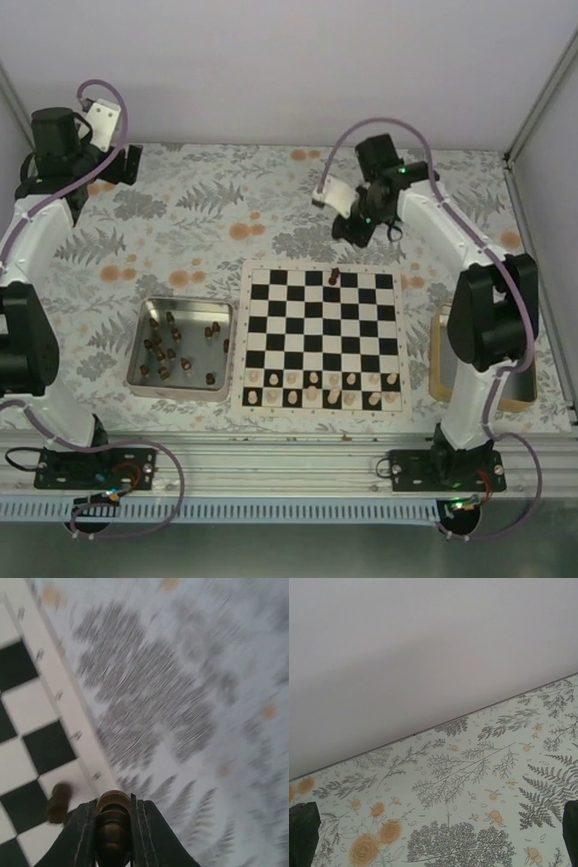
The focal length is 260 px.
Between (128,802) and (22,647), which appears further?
(22,647)

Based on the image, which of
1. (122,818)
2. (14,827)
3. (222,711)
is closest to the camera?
(122,818)

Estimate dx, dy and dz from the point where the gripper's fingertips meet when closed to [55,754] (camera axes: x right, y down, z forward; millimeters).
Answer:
(-64, -9, 112)

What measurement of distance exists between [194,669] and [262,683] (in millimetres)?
64

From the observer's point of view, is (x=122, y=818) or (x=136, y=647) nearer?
(x=122, y=818)

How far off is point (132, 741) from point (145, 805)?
0.138 metres

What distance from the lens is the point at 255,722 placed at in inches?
9.66

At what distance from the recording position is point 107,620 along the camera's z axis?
0.219 metres

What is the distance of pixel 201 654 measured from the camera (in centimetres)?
23.6

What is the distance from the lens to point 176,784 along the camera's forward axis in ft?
0.752

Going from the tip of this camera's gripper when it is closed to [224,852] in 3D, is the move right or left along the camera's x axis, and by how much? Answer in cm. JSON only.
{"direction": "right", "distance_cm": 8.0}

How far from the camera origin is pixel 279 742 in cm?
25.0

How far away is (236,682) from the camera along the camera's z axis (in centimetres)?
24.2

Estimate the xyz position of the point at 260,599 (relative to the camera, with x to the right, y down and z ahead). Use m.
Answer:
(0.104, -0.112, 0.249)

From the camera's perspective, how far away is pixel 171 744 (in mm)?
229

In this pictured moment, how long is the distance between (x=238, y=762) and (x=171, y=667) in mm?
103

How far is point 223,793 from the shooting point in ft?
0.780

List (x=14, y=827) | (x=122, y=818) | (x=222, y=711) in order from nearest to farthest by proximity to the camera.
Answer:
(x=122, y=818) < (x=14, y=827) < (x=222, y=711)

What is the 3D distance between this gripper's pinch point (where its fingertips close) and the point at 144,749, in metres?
0.130

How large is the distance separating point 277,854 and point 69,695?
0.765 feet

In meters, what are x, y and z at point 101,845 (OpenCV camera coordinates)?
(-0.011, 0.030, 0.061)

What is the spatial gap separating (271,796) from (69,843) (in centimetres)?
23.1

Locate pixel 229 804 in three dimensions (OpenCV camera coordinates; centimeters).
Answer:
(7.4, 7.2, 23.9)

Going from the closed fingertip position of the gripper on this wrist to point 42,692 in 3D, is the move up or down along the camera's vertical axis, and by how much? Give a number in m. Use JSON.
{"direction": "up", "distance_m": 0.060}

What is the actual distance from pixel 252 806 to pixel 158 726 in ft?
0.369

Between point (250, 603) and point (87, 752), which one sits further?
point (250, 603)

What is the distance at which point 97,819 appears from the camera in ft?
0.250
